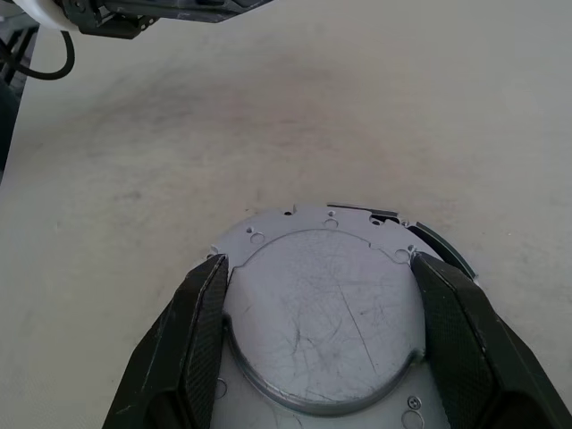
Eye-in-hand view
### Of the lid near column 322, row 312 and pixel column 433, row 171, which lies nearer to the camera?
The lid near column 322, row 312

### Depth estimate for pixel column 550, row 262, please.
12.3 cm

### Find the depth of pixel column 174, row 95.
24.3 cm

